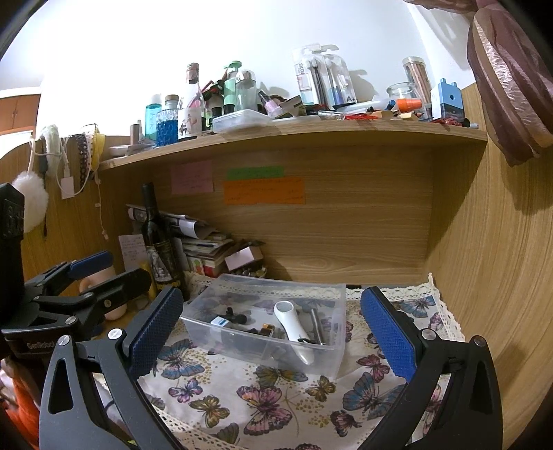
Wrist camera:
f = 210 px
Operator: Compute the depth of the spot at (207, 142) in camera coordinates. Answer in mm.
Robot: 283 millimetres.
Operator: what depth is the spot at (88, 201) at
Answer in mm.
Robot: 362 millimetres.
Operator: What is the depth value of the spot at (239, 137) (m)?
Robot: 0.268 metres.
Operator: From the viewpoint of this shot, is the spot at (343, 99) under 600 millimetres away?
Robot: Yes.
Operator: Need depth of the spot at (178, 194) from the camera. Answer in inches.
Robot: 22.4 inches.
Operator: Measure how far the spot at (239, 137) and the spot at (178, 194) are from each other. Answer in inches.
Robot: 14.9 inches.
